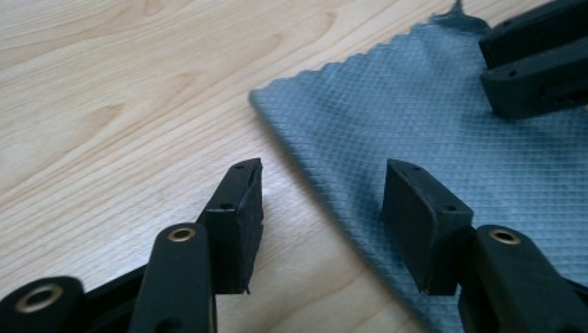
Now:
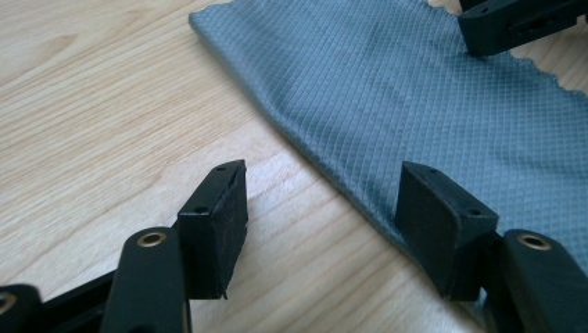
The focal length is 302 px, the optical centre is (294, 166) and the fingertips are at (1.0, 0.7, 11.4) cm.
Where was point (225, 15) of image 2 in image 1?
[292, 94]
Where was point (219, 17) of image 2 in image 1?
[285, 96]
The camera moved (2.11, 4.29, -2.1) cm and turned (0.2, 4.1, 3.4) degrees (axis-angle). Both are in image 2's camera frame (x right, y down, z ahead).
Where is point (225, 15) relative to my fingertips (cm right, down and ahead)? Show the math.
Match in image 1: (292, 94)
Lens distortion: small
Corrected for the turn = (292, 94) rotated by (-0.2, -4.1, -3.4) degrees = (266, 96)
Shift in y = 96 - 15 = 81 px
Pixels from centre = 96 - 166 = -70 px
Depth = (focal length * move down - pixels from centre * move ahead) / shift = (302 * 4.29 - (-70) * (-2.1)) / 81 = (1295.58 - 147) / 81 = 1148.58 / 81 = 14.2 cm
Right of the camera = (x - centre x) * depth / focal length = (225 - 294) * 14.2 / 302 = -3.2 cm
Down from the camera = (y - centre y) * depth / focal length = (15 - 166) * 14.2 / 302 = -7.1 cm
Offset = (right, down, depth) - fingertips = (-3.2, -7.1, 14.2) - (1.0, 0.7, 11.4) = (-4.2, -7.8, 2.8) cm
Would the fingertips close on that exact spot? no
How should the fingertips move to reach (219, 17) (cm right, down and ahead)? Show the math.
Match in image 1: (285, 96)
Lens distortion: small
Corrected for the turn = (285, 96) rotated by (-0.2, -4.1, -3.4) degrees = (259, 98)
Shift in y = 98 - 17 = 81 px
Pixels from centre = 98 - 166 = -68 px
Depth = (focal length * move down - pixels from centre * move ahead) / shift = (302 * 4.29 - (-68) * (-2.1)) / 81 = (1295.58 - 142.8) / 81 = 1152.78 / 81 = 14.2 cm
Right of the camera = (x - centre x) * depth / focal length = (219 - 294) * 14.2 / 302 = -3.5 cm
Down from the camera = (y - centre y) * depth / focal length = (17 - 166) * 14.2 / 302 = -7.0 cm
Offset = (right, down, depth) - fingertips = (-3.5, -7.0, 14.2) - (1.0, 0.7, 11.4) = (-4.5, -7.7, 2.8) cm
Would the fingertips close on that exact spot? no
